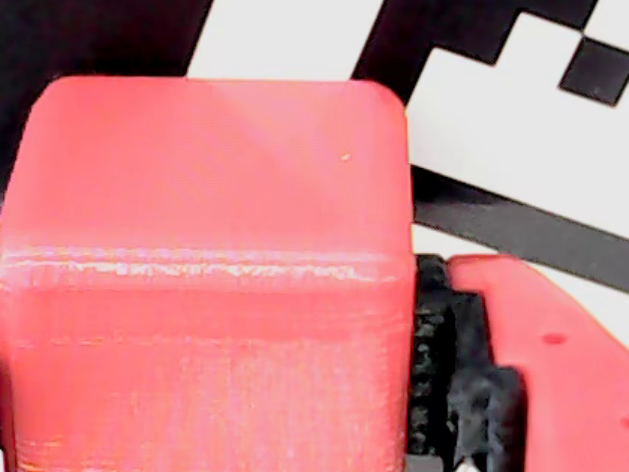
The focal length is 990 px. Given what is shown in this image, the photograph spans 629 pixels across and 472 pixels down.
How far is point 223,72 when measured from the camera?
0.288ft

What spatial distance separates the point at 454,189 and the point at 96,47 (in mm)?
35

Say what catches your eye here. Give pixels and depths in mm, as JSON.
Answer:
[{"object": "red cube", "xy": [204, 324], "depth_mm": 70}]

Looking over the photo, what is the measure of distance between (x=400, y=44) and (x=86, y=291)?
3.5 centimetres

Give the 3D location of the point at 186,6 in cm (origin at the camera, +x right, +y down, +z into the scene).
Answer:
(-1.1, -2.0, 8.6)

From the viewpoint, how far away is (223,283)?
0.069m

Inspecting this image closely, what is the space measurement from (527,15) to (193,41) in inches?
1.15

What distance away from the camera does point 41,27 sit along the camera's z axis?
88mm

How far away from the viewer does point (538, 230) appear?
0.091 m

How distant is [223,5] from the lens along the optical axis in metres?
0.086

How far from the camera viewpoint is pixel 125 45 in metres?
0.088

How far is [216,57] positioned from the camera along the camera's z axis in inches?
3.45

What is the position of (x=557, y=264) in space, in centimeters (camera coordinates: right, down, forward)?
(2.3, 0.3, 9.2)

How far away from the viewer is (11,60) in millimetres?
90
